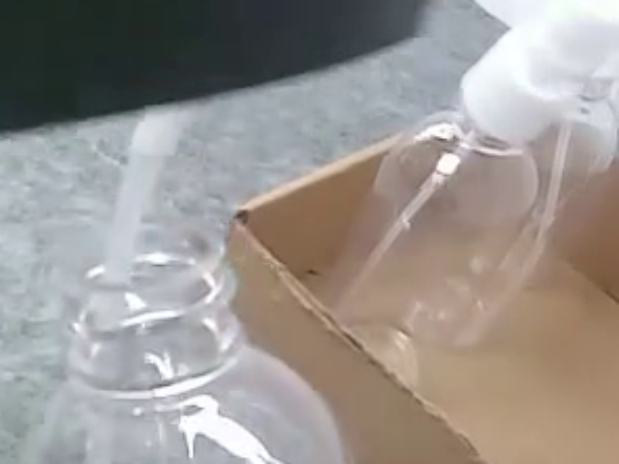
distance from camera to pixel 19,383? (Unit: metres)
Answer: 0.273
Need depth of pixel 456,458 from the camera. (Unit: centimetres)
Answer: 26.2
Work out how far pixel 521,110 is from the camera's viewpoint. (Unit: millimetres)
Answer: 253
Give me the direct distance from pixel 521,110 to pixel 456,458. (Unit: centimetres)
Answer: 9.4
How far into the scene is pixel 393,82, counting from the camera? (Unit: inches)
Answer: 18.9
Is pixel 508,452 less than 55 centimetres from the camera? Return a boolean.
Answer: True
